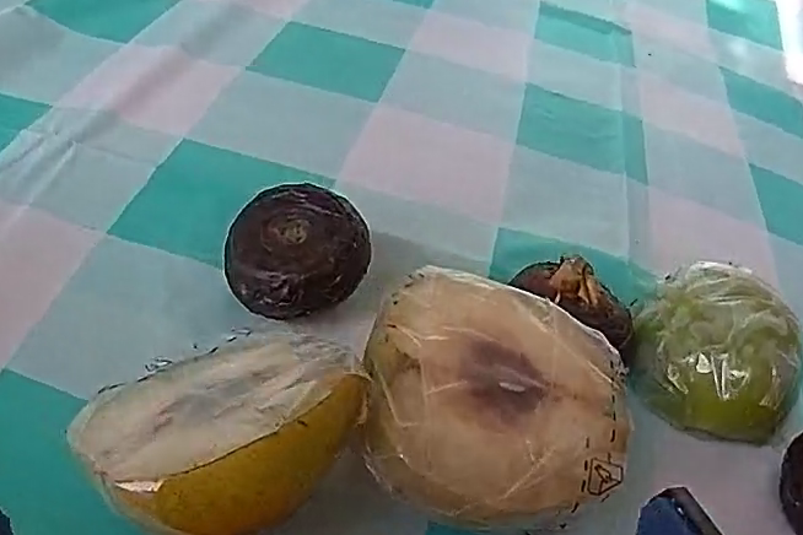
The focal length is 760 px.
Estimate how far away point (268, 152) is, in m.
0.26
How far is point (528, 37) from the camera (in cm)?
36.5
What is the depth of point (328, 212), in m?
0.20
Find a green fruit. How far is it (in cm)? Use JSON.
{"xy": [716, 338], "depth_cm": 18.2}
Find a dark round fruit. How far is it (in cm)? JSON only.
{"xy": [300, 244], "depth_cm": 19.4}
